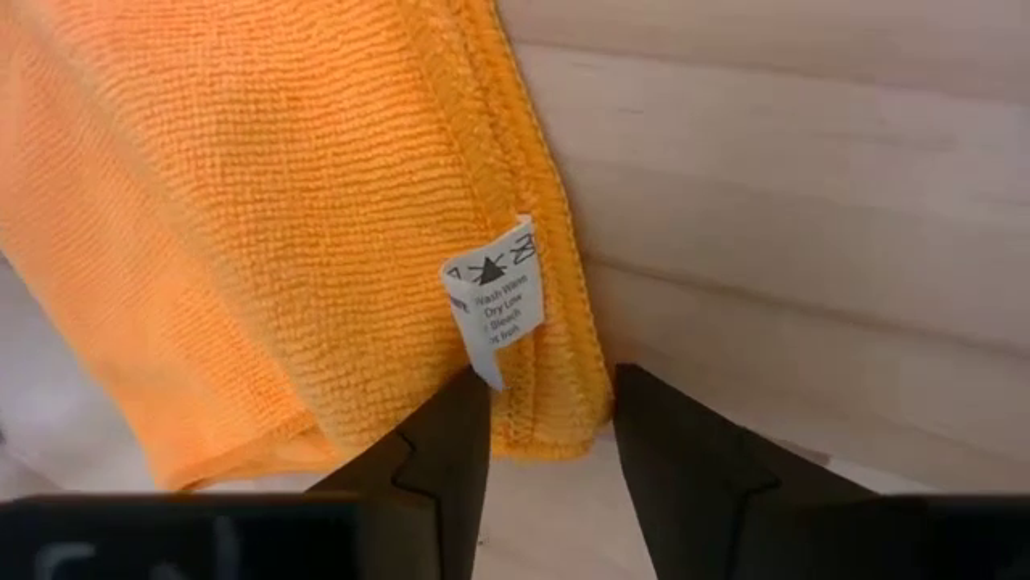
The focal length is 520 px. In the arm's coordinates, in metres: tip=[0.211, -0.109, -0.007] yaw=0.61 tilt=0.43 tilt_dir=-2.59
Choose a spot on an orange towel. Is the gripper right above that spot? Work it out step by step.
Orange towel: at (290, 210)
Going straight down, the gripper lands at: (560, 382)
Error right in the image ≈ -0.057 m
Error up in the image ≈ 0.034 m
Image right, in the arm's axes = (cos(yaw), sin(yaw)) = (cos(0.61), sin(0.61)) = (0.820, 0.573)
Image up, in the arm's axes = (-sin(yaw), cos(yaw)) = (-0.573, 0.820)
Move = error right · image right + error up · image up = -0.057 · (0.820, 0.573) + 0.034 · (-0.573, 0.820) = (-0.066, -0.005) m
Goal = tip + move = (0.211, -0.109) + (-0.066, -0.005) = (0.145, -0.114) m
Length of the move = √((-0.066)² + (-0.005)²) = 0.066 m
Lined up (within 0.02 m)? 0.066 ≥ 0.02, so no
